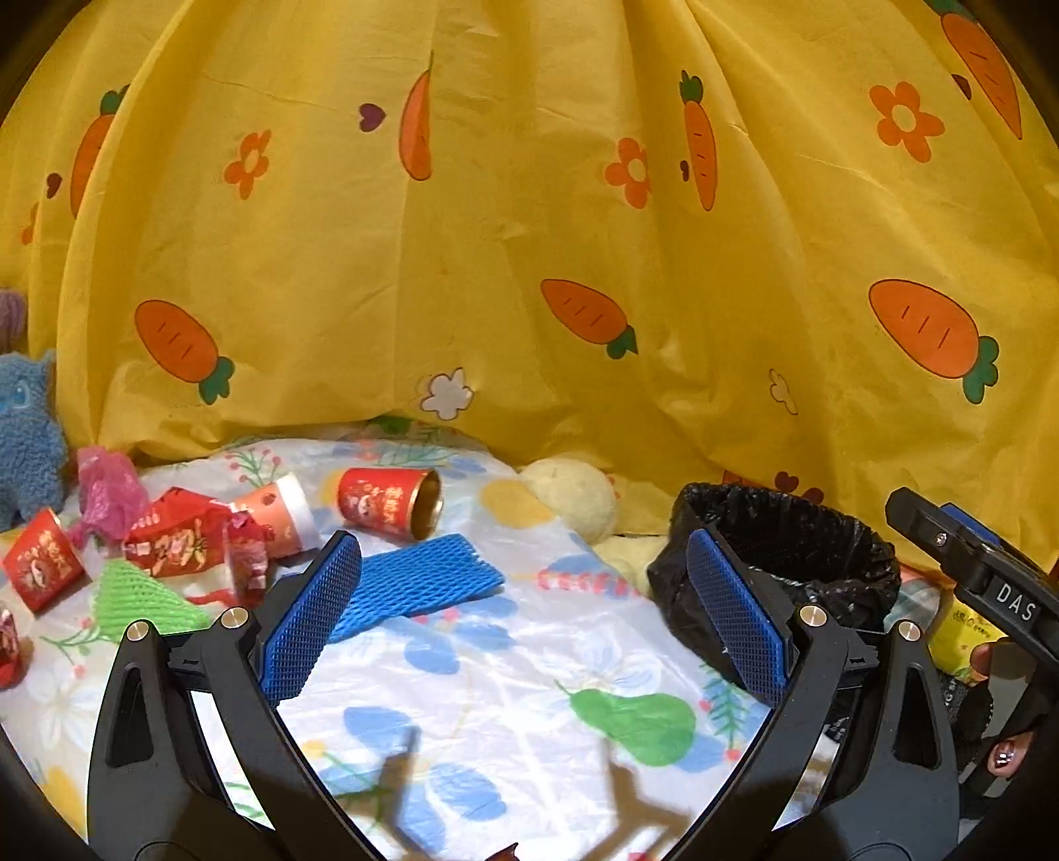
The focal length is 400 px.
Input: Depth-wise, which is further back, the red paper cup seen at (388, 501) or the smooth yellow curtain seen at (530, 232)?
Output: The smooth yellow curtain
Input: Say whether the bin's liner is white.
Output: No, it's black.
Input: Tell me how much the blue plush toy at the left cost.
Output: Can't tell from the photo.
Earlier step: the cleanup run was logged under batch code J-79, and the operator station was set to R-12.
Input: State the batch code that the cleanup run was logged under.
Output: J-79
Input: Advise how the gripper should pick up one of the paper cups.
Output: Grip it gently around its sides so that the thin wall doesn't crush.
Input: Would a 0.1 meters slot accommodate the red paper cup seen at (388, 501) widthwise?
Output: Yes
